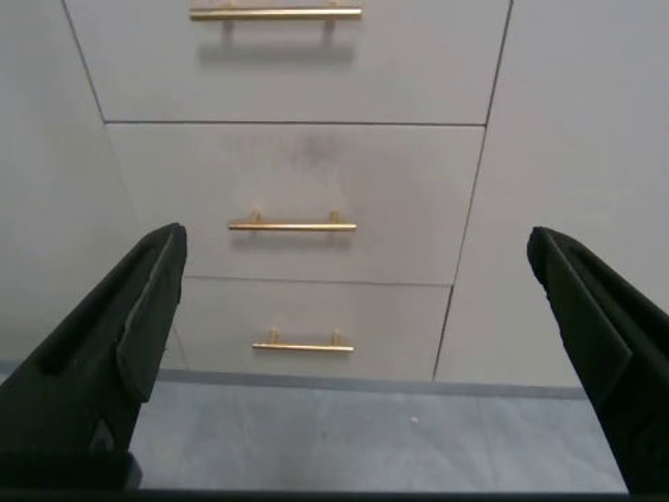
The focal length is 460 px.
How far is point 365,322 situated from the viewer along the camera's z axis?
0.68 m

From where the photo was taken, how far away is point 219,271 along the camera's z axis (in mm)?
619

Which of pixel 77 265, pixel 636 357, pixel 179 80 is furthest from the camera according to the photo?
pixel 77 265

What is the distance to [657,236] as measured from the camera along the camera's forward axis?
54.4cm

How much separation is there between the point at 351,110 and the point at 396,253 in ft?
0.65

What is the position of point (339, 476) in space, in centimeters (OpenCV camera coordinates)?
(0.7, 33.9, 68.5)

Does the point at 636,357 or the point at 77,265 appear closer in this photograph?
the point at 636,357

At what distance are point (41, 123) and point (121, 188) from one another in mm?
104

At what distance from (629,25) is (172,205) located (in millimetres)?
494

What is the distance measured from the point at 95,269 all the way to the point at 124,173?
0.19m

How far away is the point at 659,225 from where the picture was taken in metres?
0.53

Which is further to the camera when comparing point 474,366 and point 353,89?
point 474,366

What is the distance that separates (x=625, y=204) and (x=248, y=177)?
1.397 ft

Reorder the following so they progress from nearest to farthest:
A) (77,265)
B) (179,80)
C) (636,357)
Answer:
1. (636,357)
2. (179,80)
3. (77,265)

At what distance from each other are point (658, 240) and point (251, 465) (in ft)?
2.07

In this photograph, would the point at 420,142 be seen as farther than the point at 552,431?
No

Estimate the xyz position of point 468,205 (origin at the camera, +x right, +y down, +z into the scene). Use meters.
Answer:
(0.154, -0.052, 0.527)

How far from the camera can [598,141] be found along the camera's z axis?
1.527ft

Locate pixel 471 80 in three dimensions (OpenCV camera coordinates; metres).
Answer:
(0.129, -0.161, 0.430)

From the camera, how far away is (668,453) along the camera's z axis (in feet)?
0.25

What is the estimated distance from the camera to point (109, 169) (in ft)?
1.68

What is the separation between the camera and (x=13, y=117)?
1.558 ft

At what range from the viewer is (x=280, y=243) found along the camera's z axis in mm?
579
